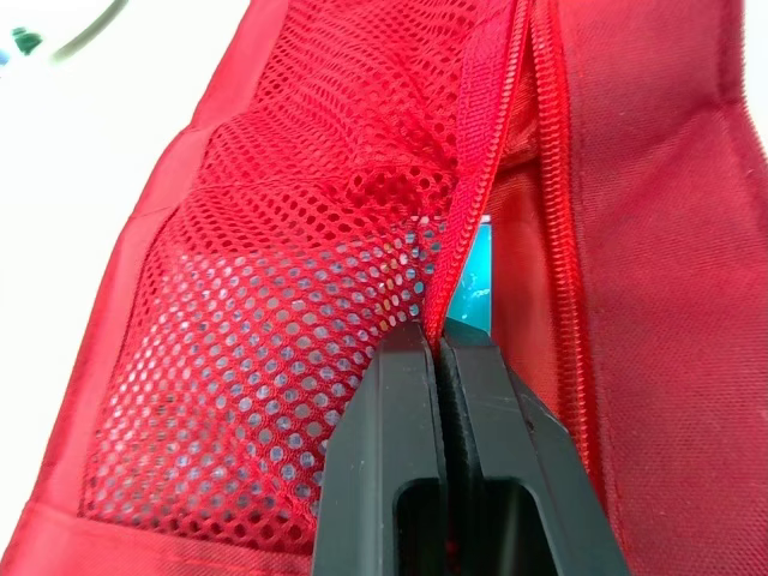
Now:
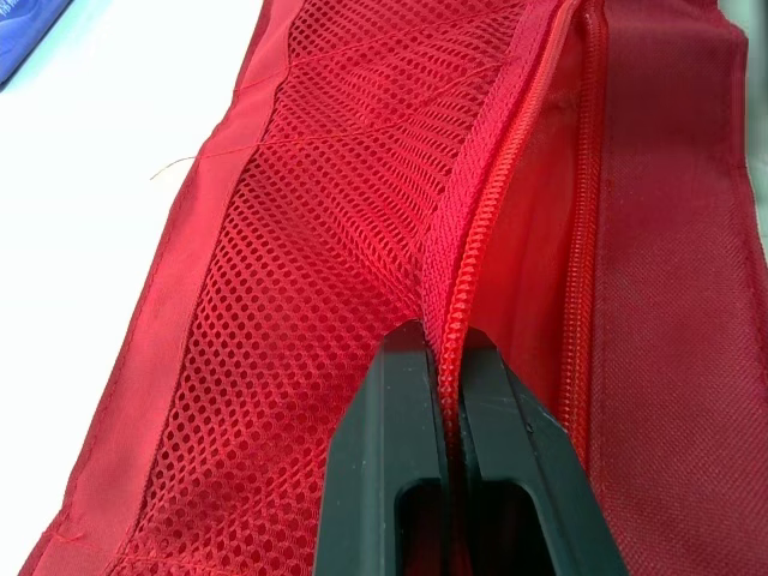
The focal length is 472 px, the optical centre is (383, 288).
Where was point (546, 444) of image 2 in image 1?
on the gripper
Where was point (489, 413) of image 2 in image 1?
on the gripper
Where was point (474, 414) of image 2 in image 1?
on the gripper
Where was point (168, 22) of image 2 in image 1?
out of view
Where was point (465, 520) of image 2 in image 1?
on the gripper
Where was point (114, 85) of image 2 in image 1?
out of view
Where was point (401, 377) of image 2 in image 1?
on the gripper
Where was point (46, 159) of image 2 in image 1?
out of view
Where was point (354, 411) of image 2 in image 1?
on the gripper
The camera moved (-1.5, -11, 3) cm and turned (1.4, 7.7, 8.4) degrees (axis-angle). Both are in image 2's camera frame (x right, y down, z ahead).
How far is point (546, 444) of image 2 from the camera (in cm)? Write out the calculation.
Same point in image 1: it moves with the camera, so can't triangulate
Depth ~ 6.2 cm
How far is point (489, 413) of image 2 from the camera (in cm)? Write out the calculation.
Same point in image 1: it moves with the camera, so can't triangulate
Depth ~ 6.4 cm
